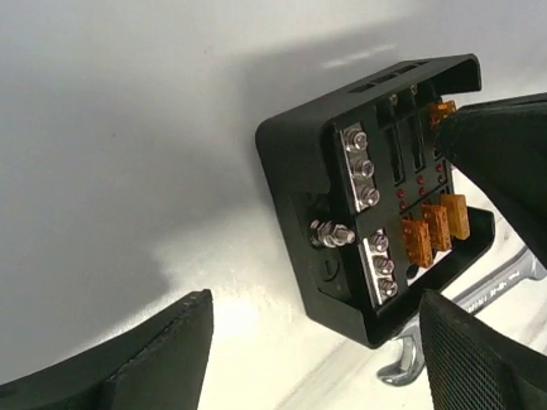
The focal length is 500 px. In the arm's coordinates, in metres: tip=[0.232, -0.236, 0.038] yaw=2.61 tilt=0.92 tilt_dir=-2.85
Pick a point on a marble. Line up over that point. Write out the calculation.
Marble: at (97, 73)
Spot straight below the gripper: (237, 271)
Offset right in the picture ≈ -0.041 m
Offset up in the picture ≈ 0.064 m
Picture right, in the arm's axes = (cos(yaw), sin(yaw)) = (cos(2.61), sin(2.61)) = (-0.862, 0.507)
Picture up, in the arm's axes = (-sin(yaw), cos(yaw)) = (-0.507, -0.862)
Move = offset right × picture right + offset up × picture up = -0.041 × (-0.862, 0.507) + 0.064 × (-0.507, -0.862) = (0.003, -0.076) m
New position = tip + move = (0.232, -0.236) + (0.003, -0.076) = (0.235, -0.312) m
Length of the move = √(0.003² + (-0.076)²) = 0.076 m
Lined up to begin with (within 0.02 m)? 0.076 ≥ 0.02, so no
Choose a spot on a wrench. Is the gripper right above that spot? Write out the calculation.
Wrench: at (522, 266)
Spot straight below the gripper: (237, 271)
Offset right in the picture ≈ 0.204 m
Offset up in the picture ≈ -0.040 m
Picture right, in the arm's axes = (cos(yaw), sin(yaw)) = (cos(2.61), sin(2.61)) = (-0.862, 0.507)
Picture up, in the arm's axes = (-sin(yaw), cos(yaw)) = (-0.507, -0.862)
Move = offset right × picture right + offset up × picture up = 0.204 × (-0.862, 0.507) + (-0.040) × (-0.507, -0.862) = (-0.156, 0.138) m
New position = tip + move = (0.232, -0.236) + (-0.156, 0.138) = (0.076, -0.098) m
Length of the move = √((-0.156)² + 0.138²) = 0.208 m
Lined up (within 0.02 m)? 0.208 ≥ 0.02, so no
